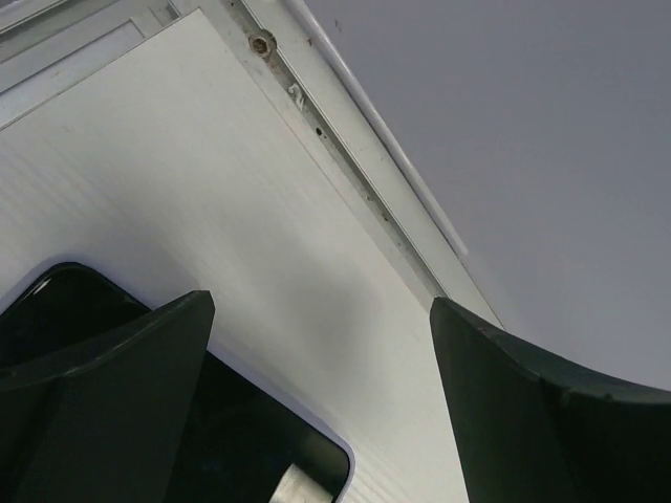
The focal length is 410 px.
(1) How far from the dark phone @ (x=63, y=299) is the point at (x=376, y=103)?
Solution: 5.6in
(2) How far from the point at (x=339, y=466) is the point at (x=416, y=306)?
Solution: 3.3in
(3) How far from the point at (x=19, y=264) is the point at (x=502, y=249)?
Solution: 7.6in
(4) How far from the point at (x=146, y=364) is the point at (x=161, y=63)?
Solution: 4.3in
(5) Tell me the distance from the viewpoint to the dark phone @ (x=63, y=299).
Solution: 5.2in
